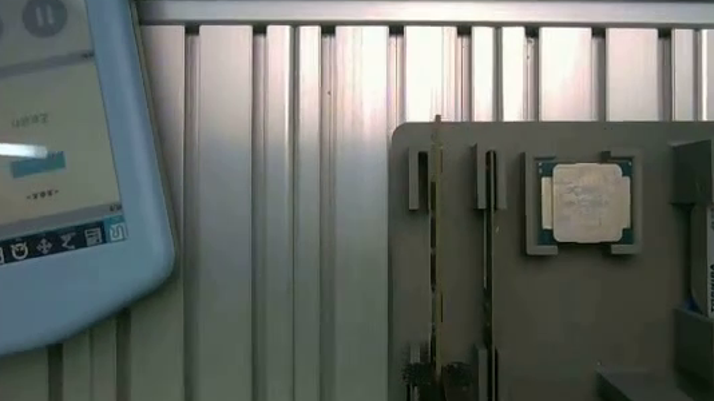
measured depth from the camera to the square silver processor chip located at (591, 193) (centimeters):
28.7
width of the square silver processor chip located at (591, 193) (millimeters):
48
